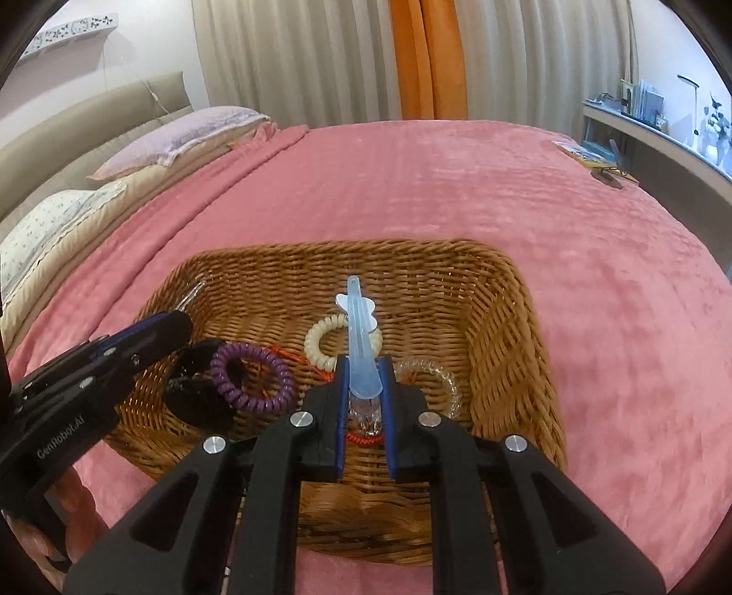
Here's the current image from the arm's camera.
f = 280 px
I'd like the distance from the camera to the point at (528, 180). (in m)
Around 0.425 m.
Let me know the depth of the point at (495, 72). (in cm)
Around 118.5 cm.
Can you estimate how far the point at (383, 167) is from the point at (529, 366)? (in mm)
Around 506 mm.
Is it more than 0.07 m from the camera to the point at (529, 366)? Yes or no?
Yes.
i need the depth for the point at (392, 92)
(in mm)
Around 1402 mm.
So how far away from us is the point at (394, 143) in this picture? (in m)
Around 0.683 m.
